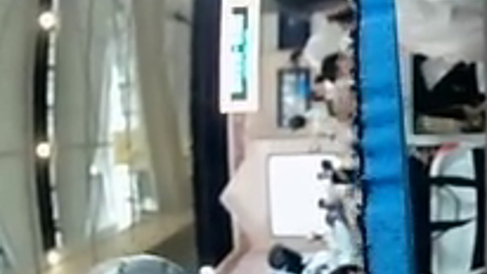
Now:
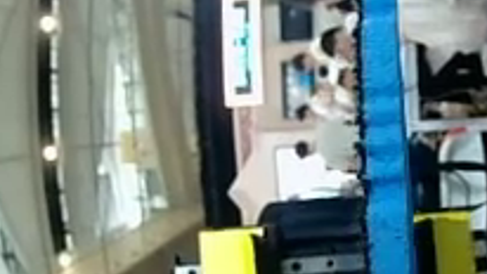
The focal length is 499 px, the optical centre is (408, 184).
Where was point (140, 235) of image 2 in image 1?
[130, 235]
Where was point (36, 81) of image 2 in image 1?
[33, 77]
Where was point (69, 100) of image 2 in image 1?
[65, 98]
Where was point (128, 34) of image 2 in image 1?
[126, 35]
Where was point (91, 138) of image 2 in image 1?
[85, 137]
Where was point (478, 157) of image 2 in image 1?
[469, 172]
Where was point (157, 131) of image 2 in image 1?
[151, 132]
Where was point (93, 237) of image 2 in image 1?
[83, 236]
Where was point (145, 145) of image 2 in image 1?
[138, 146]
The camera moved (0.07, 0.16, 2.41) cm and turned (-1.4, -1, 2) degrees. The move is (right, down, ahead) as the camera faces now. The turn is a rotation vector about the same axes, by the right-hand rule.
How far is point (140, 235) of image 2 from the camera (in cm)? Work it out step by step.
Match in image 1: (130, 235)
Lens distortion: too large to triangulate
Depth by eye ~ 591.3 cm
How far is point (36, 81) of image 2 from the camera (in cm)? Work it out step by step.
Match in image 1: (33, 77)
Lens distortion: too large to triangulate
Depth by eye ~ 440.6 cm
